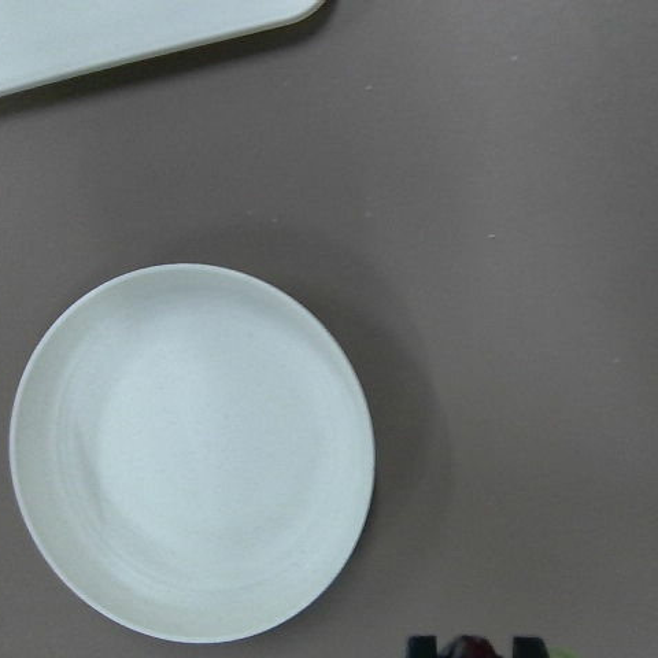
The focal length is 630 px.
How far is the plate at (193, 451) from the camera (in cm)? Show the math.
True size ≈ 20.4 cm
Edges: (8, 454), (374, 454)
Size in pixels = 374 − 8 = 366 px
Depth = focal length × true size / size in pixels = 630 × 20.4 / 366 = 35.1 cm
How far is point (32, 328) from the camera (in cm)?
36.6
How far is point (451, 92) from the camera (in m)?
0.34
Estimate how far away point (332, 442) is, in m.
0.34
